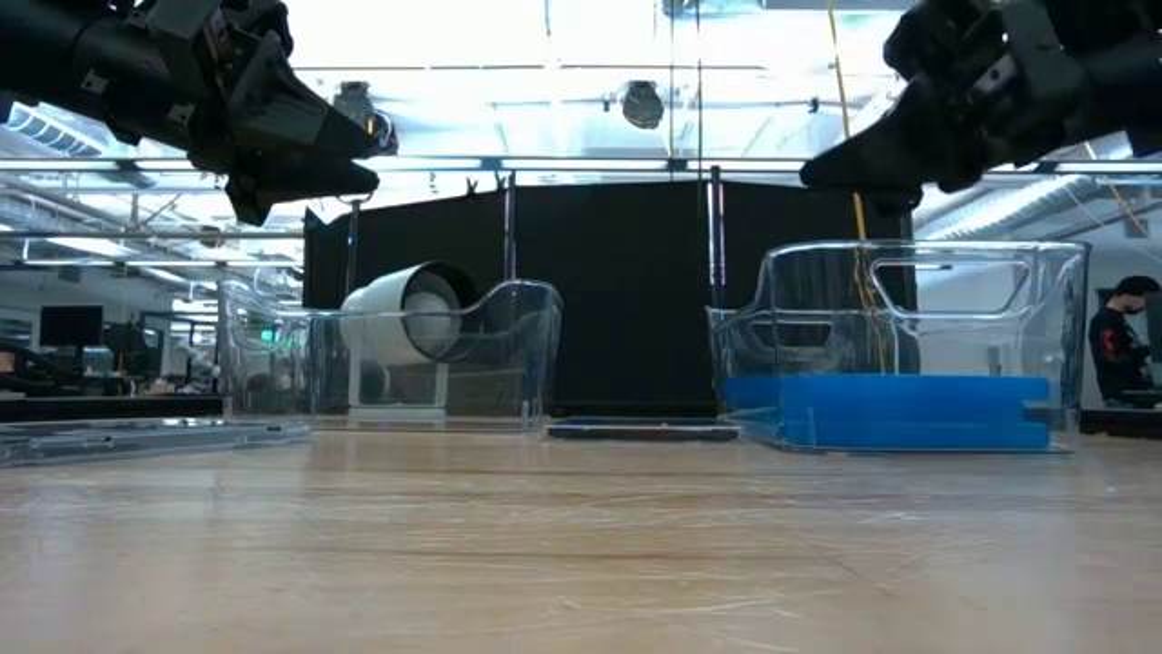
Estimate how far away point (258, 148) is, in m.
0.371
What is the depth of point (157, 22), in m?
0.253
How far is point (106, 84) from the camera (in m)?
0.309
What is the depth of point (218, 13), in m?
0.335
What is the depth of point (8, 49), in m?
0.302
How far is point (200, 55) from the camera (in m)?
0.294
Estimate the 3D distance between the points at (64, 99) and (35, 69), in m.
0.016
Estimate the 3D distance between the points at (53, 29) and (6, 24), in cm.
2.0
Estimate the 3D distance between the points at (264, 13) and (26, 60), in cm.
11.9
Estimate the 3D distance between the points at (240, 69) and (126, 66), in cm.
6.7
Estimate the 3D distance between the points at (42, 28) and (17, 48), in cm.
1.6
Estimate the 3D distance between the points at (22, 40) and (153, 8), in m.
0.111
